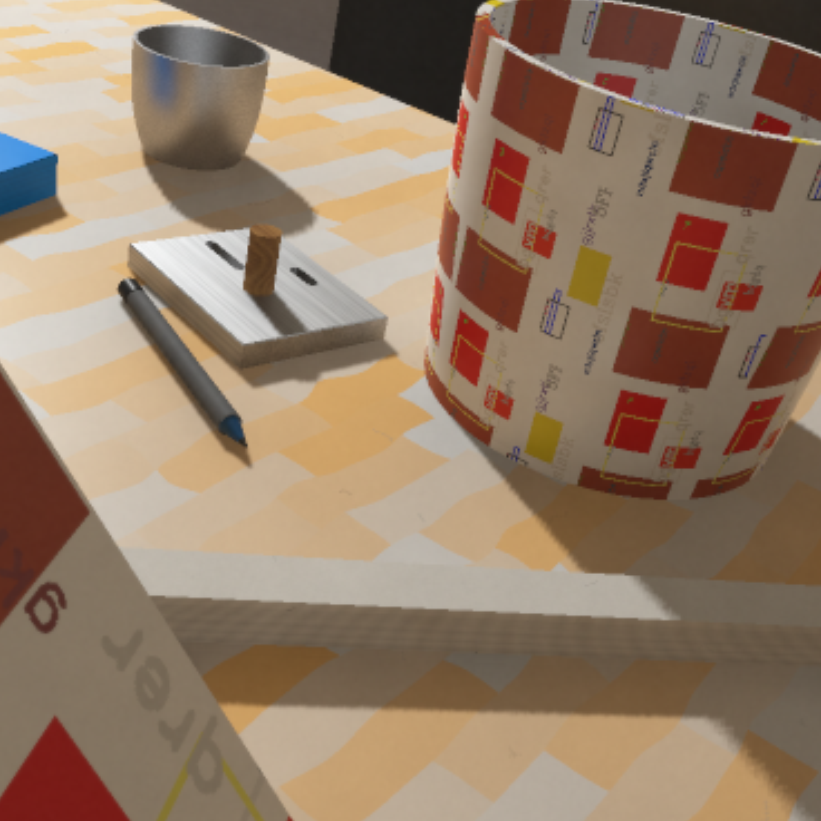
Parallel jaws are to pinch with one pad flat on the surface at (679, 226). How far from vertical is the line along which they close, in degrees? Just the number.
87
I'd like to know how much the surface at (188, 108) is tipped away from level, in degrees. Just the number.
86
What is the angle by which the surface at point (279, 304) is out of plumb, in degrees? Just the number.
88
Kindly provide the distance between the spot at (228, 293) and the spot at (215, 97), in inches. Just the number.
5
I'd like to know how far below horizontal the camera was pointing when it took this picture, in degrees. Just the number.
31
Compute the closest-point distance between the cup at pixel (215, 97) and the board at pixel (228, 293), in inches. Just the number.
3
